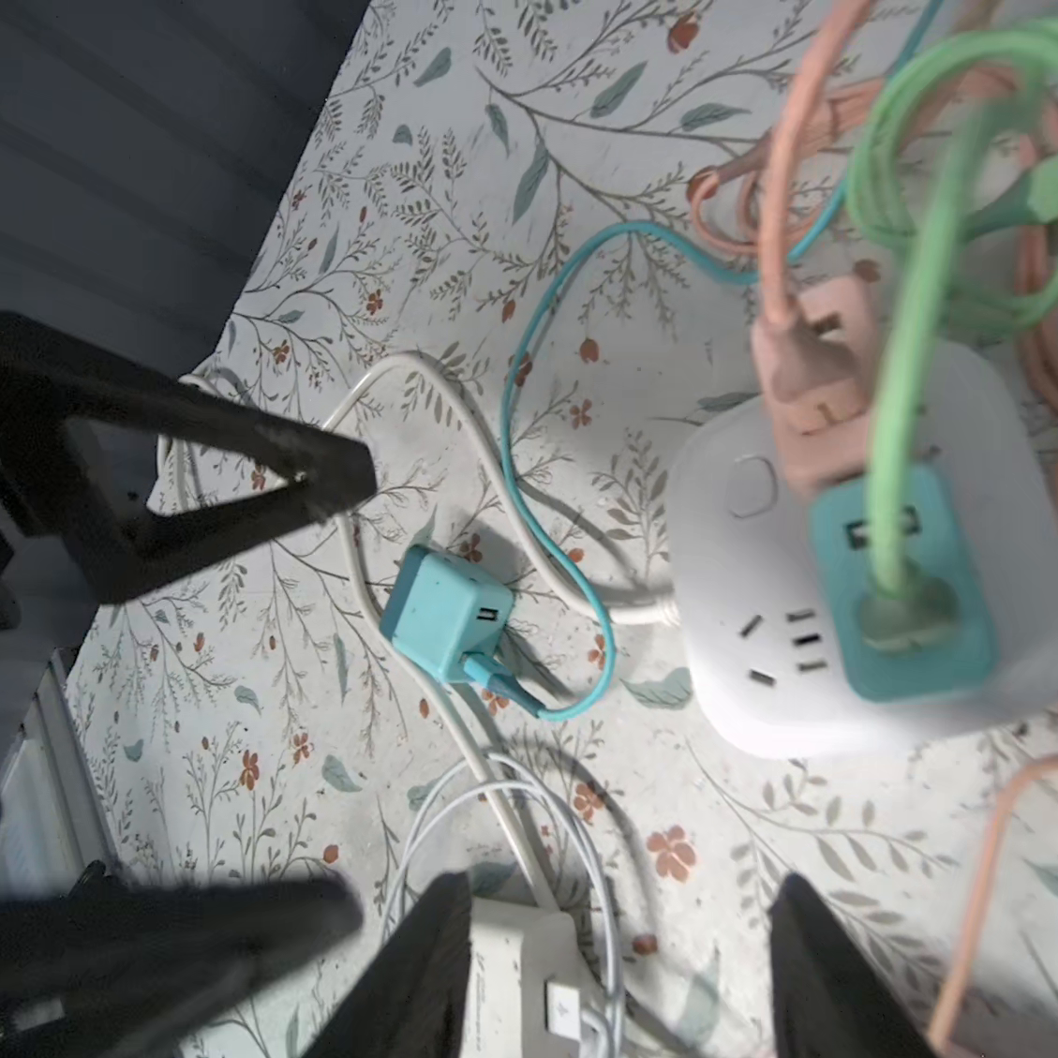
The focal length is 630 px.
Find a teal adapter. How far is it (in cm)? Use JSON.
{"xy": [449, 606], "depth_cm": 24.9}
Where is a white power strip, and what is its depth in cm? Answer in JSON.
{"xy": [780, 700], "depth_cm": 17.0}
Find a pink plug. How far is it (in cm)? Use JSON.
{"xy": [817, 419], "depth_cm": 12.2}
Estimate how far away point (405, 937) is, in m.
0.077
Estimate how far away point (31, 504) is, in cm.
14.3
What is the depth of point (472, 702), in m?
0.268
